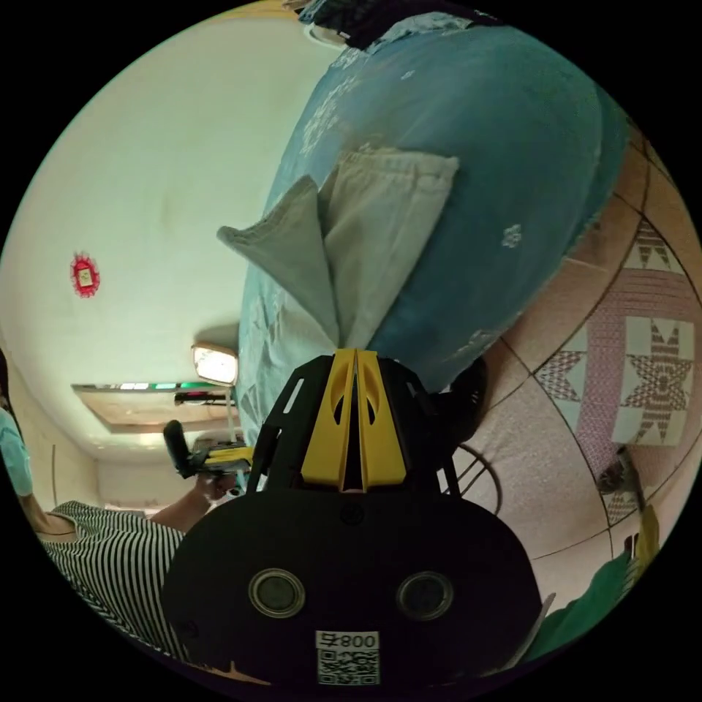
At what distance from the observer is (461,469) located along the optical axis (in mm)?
772

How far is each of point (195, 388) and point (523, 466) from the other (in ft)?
9.02

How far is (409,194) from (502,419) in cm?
81.4

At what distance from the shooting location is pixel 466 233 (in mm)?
158

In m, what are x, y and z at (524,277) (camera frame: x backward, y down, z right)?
(-0.210, -0.109, 0.237)

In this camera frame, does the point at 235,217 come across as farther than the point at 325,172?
Yes

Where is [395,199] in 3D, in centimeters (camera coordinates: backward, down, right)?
(-17.3, -16.3, 4.4)

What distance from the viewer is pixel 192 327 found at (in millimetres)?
1303

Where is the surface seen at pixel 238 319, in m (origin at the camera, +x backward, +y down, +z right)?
(-1.465, -0.294, -0.916)

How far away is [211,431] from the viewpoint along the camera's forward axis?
2.69 m

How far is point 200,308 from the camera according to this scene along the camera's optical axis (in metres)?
1.22

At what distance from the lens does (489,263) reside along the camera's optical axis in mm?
180

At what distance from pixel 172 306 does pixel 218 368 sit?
28.23 inches

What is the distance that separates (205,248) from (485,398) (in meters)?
1.62

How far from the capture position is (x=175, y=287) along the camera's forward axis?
0.99m

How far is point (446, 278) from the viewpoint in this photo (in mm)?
190

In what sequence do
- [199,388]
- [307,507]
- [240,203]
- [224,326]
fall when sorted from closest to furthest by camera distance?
[307,507], [240,203], [224,326], [199,388]

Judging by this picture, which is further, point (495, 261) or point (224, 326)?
point (224, 326)

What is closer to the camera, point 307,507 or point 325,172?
point 307,507

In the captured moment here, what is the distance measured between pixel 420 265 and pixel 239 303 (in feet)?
4.96

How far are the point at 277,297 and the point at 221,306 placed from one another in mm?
1070

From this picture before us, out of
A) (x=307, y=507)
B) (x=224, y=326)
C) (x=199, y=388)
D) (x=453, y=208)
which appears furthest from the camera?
(x=199, y=388)

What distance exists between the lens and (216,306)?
1274 mm
